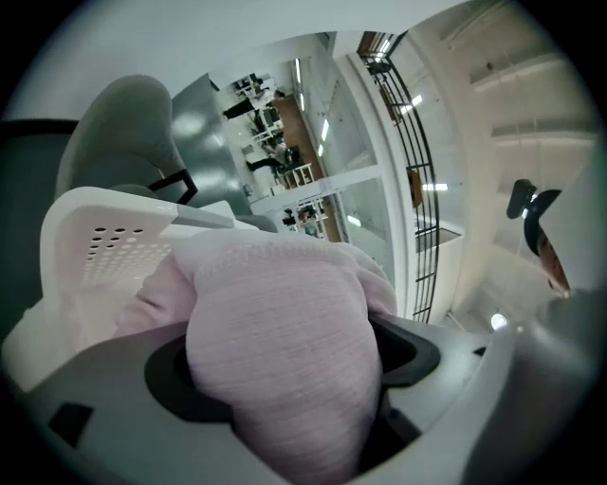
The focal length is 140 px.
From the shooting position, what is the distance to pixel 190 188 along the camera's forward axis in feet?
1.748

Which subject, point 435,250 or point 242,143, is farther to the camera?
point 242,143

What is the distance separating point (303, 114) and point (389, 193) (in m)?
5.917

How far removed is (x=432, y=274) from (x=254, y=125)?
27.071 feet

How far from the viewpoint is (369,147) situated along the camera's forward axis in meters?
2.123

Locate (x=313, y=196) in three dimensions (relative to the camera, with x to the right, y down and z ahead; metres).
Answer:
(0.185, -0.792, 2.413)

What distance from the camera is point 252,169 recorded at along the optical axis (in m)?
3.661

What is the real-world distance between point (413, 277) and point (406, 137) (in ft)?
9.770

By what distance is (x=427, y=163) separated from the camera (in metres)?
2.110

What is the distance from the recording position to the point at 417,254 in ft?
9.515

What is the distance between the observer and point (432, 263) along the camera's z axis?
9.583 ft

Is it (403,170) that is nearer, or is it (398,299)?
(403,170)

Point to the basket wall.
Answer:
[100, 232]

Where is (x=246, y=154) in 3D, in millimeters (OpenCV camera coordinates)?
(-1687, -2598, 3698)

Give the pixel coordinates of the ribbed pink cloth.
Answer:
[279,341]

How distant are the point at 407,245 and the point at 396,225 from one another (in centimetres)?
48.8

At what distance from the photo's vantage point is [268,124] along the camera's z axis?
170.17 inches

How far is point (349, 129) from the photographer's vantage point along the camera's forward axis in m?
2.902

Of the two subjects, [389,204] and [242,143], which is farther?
[242,143]
